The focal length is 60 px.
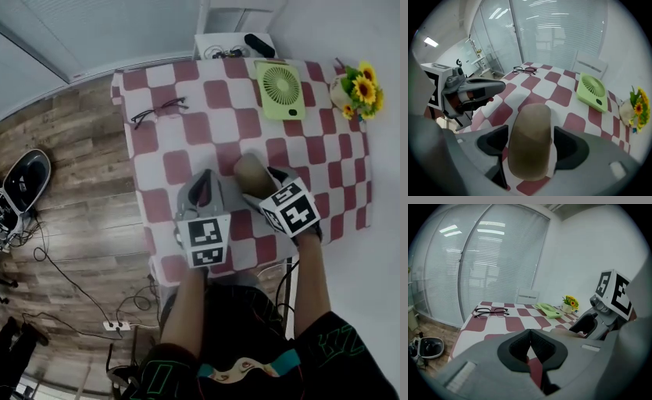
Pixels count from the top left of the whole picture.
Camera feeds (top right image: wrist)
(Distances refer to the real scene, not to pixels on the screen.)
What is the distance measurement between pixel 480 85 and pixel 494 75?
279.6cm

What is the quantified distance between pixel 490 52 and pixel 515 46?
139.0cm

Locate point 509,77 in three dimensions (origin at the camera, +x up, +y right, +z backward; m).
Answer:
(0.111, -0.109, -0.288)

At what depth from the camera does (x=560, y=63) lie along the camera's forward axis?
62.2cm

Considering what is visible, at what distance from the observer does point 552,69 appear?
286 millimetres

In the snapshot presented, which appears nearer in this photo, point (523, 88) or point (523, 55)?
point (523, 88)

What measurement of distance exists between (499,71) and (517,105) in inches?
93.44

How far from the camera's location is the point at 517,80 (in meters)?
0.263

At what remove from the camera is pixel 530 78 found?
0.257 m

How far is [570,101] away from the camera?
6.48 inches

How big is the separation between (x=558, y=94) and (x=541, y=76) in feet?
0.388

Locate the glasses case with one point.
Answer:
(533, 122)

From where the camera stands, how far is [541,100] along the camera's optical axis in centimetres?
18.1

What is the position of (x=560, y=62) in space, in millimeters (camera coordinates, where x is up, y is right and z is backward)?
(444, 384, -607)

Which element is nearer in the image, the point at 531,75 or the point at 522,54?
the point at 531,75

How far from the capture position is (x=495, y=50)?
1201 mm

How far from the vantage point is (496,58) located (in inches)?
57.79
